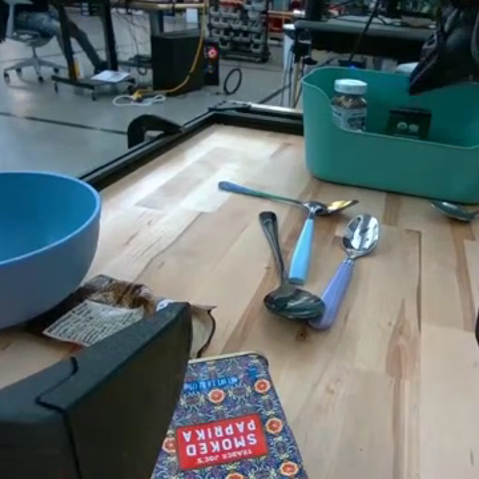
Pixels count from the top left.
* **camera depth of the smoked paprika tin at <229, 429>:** 19.1 centimeters
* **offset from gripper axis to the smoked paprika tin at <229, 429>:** Left: 4.0 centimeters, then down: 8.7 centimeters
